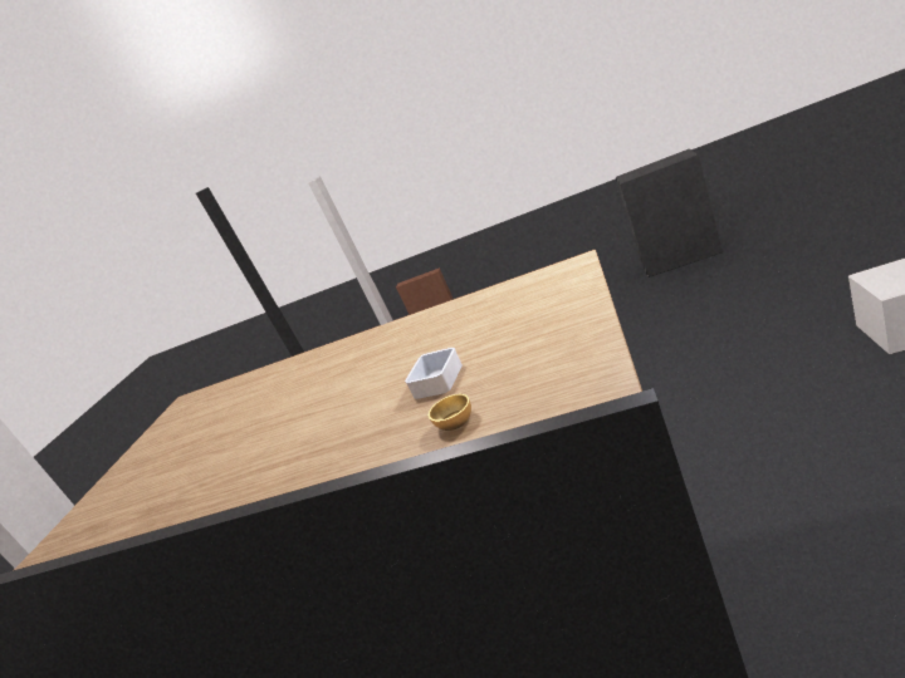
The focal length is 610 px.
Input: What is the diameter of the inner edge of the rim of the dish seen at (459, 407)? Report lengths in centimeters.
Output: 6.6 cm.
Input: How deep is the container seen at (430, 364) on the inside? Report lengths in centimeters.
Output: 3.4 cm.
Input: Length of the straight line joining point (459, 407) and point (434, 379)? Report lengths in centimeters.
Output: 9.6 cm.
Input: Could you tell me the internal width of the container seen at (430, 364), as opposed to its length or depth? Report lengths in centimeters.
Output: 7.1 cm.
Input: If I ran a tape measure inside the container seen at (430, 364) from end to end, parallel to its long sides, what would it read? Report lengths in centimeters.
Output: 9.3 cm.
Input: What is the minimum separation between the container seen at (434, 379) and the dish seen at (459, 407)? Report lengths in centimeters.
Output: 7.5 cm.
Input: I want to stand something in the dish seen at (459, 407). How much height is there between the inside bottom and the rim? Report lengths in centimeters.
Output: 2.5 cm.
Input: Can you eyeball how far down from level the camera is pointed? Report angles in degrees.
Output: 22 degrees.
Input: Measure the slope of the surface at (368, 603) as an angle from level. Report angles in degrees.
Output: 90 degrees.
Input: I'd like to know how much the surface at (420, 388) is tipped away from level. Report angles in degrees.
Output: 90 degrees.
